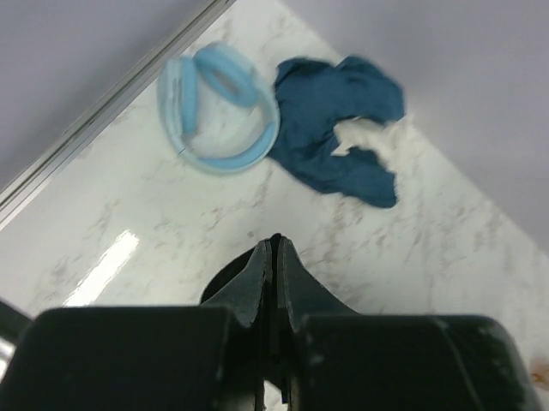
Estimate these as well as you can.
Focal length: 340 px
Let me check the distance from the point at (482, 204) to the point at (408, 247). [cm] 24.9
What's the depth to the point at (343, 215), in cm? 65.2
What's the depth of the point at (482, 204) in this frame, in cm? 78.8
Give the depth of the point at (178, 24) relative to the camera. [cm] 61.5
What's the distance between the point at (2, 58) and the point at (344, 132), in cm? 50.0
